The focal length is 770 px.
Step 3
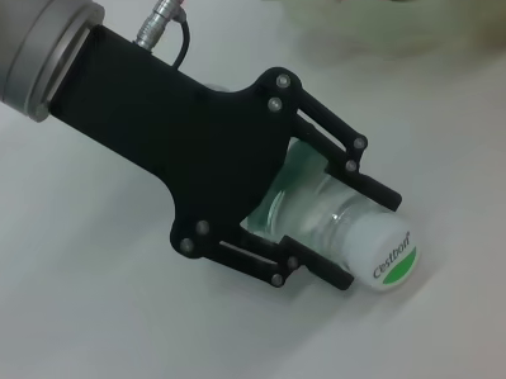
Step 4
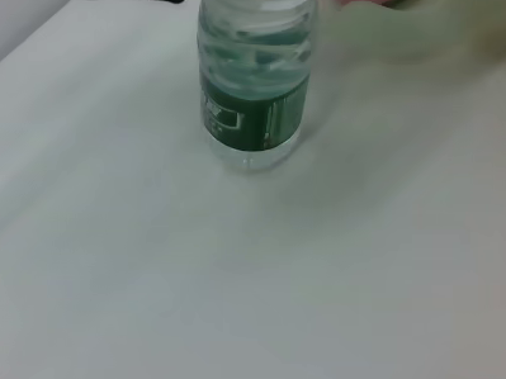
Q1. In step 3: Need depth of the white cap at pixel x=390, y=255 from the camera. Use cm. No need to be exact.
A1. About 33 cm from the camera.

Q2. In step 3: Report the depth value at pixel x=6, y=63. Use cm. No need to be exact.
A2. Close to 27 cm.

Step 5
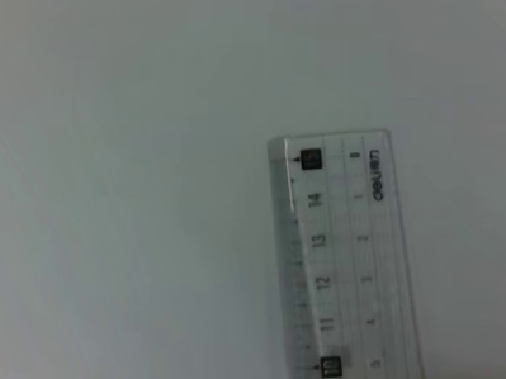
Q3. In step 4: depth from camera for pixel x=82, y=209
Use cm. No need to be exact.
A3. Roughly 53 cm from the viewpoint.

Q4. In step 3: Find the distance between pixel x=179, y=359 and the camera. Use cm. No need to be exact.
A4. Its depth is about 38 cm.

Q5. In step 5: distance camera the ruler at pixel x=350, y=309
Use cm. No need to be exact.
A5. 19 cm, roughly.

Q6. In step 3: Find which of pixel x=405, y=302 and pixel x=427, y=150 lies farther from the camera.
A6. Pixel x=427, y=150 is more distant.

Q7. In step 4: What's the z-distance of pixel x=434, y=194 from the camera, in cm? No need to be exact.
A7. Somewhere near 38 cm.

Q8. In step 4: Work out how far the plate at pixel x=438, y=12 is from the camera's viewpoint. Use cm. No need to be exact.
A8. Roughly 41 cm from the viewpoint.

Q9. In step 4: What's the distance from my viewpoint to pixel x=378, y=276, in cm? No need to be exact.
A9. I'd say 36 cm.

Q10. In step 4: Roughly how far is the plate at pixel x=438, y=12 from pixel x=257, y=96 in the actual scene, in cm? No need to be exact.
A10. roughly 11 cm

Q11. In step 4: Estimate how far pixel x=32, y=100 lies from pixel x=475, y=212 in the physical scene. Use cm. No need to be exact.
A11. That's roughly 49 cm.

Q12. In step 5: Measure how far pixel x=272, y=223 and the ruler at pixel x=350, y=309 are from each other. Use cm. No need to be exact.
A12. My estimate is 3 cm.

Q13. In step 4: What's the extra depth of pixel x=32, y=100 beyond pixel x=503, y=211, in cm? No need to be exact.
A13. It's 38 cm deeper.

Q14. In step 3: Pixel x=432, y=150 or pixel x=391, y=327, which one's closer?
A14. Pixel x=391, y=327.

